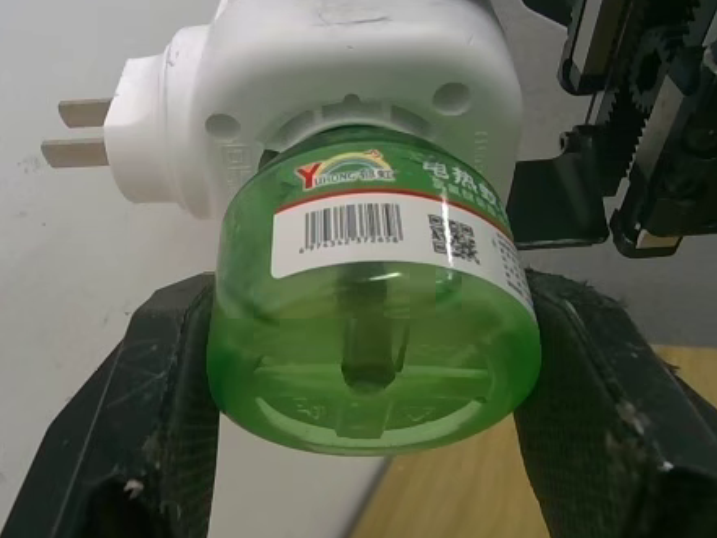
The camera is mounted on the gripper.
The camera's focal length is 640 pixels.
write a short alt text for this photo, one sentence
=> a robot gripper holds a white plug-in device with a green bottle of liquid attached.
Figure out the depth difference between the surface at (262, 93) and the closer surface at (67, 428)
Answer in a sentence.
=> Depth difference is 23 millimeters.
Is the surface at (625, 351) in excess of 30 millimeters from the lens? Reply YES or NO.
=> YES
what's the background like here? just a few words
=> plain pale grey surface, some wood-look below
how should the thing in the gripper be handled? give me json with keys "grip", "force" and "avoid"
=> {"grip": "hold the rounded sides of the green bottle", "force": "gentle but firm", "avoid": "squeezing hard, spilling the liquid or bending the metal prongs"}
